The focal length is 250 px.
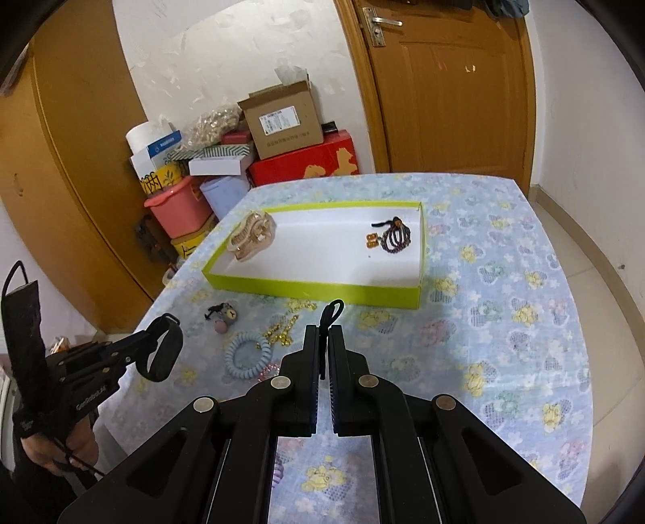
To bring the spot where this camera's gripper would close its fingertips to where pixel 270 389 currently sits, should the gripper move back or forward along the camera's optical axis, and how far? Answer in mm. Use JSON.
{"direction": "back", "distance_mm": 64}

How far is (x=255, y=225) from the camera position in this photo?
362 millimetres

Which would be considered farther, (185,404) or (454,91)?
(454,91)

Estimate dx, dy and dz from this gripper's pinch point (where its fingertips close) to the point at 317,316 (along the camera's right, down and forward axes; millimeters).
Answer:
(-5, 11, 128)

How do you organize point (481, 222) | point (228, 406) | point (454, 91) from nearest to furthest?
point (228, 406) < point (481, 222) < point (454, 91)

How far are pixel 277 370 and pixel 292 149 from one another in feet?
2.647

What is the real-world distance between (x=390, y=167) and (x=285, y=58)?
0.653 m

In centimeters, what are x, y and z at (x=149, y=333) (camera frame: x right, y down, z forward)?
(-16.6, 6.2, 19.4)

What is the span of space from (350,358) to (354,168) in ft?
2.955

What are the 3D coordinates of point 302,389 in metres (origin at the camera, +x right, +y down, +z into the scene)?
(-0.006, 0.037, 0.071)

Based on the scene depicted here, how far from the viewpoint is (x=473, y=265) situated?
9.74 inches

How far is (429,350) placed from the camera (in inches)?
7.74

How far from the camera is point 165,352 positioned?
0.172 metres

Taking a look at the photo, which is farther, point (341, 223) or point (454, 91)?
point (454, 91)

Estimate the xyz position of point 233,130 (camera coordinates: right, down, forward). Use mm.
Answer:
(-315, -506, 753)

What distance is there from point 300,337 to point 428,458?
0.203 metres

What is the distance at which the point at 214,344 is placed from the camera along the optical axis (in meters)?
0.261

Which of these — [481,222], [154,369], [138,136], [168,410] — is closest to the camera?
[154,369]

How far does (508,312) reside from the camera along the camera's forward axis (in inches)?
7.58

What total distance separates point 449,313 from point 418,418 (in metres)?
0.186

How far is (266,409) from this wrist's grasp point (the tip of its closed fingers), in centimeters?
7.3

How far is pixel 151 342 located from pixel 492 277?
1.189ft

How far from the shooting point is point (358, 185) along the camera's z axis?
1.462 feet

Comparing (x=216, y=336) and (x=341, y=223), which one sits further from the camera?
(x=341, y=223)

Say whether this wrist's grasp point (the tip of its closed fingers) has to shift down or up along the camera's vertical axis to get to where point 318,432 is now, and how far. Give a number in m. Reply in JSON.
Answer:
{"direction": "down", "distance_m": 0.094}

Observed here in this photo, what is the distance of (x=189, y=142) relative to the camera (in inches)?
27.00

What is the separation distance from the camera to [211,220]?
0.940m
